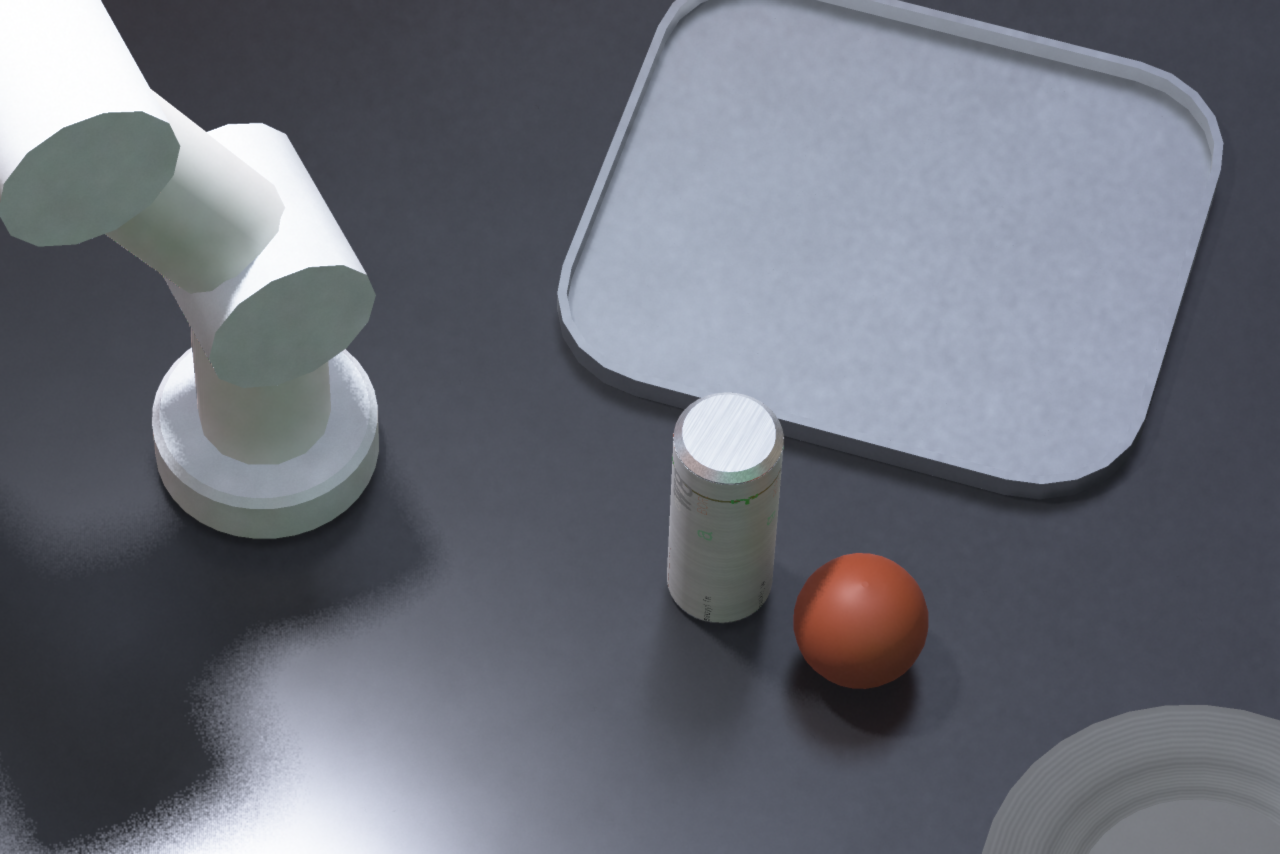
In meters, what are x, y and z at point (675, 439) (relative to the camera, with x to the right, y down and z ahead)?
(0.017, 0.006, 2.291)

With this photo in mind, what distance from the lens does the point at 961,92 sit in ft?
8.46

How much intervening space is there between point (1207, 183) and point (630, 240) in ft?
1.01

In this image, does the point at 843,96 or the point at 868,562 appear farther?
the point at 843,96

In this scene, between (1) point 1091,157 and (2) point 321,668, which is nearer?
(2) point 321,668

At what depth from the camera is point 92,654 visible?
93.28 inches

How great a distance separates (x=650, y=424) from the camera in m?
2.45

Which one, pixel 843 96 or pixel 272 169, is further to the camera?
pixel 843 96

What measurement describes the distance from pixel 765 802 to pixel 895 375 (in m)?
0.26

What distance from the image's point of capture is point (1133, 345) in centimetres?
248.5

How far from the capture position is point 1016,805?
231.5 centimetres

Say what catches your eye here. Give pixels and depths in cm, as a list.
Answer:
- tray (897, 235): 252.2 cm

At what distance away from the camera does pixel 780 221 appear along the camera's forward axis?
8.287 feet

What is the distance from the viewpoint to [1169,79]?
2.57 metres

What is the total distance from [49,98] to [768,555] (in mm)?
467

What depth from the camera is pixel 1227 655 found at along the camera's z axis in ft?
7.82

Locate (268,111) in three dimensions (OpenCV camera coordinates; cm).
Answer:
(-20.0, -17.0, 256.4)

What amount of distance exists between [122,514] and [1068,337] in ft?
1.64
